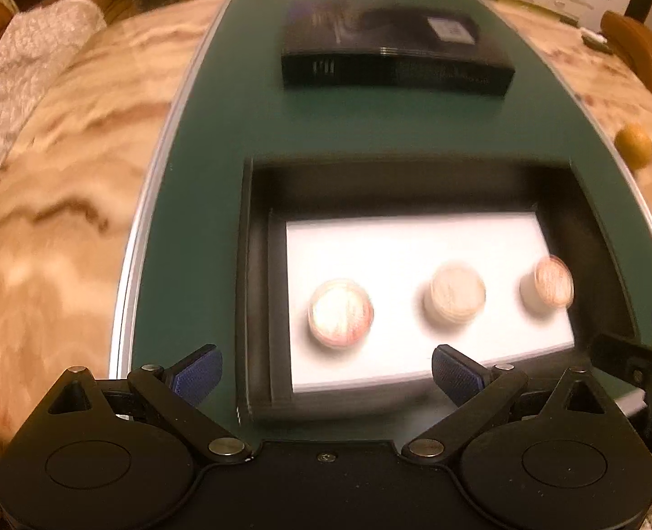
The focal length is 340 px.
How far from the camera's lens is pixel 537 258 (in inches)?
9.63

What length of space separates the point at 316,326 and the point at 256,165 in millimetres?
110

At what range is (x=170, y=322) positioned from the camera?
0.223 metres

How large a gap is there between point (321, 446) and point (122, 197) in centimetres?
32.0

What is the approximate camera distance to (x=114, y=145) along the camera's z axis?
1.067ft

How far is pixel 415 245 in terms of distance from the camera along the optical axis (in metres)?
0.249

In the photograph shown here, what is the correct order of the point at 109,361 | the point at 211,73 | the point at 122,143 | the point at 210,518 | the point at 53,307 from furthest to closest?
the point at 211,73, the point at 122,143, the point at 53,307, the point at 109,361, the point at 210,518

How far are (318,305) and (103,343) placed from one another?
0.179m

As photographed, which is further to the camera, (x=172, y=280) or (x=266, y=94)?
(x=266, y=94)

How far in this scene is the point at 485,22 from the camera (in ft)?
1.520

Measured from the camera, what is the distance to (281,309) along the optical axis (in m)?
0.226

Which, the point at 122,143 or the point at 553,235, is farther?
the point at 122,143

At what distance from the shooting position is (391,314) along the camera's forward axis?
0.226m

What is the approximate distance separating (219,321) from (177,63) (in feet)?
1.337

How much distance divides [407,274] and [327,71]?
0.234 metres

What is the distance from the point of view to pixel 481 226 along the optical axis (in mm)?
257

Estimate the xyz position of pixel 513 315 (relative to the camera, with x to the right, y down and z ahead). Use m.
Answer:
(0.139, 0.037, 0.223)

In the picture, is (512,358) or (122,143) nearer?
(512,358)

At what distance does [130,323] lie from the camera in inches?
8.73

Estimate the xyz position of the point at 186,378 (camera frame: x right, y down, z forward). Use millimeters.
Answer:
(-47, 38, 102)

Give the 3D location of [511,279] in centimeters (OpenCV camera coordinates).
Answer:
(14.4, 1.1, 23.6)

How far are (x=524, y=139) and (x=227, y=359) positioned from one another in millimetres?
364

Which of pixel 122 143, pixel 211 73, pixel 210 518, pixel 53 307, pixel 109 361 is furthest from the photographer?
pixel 211 73
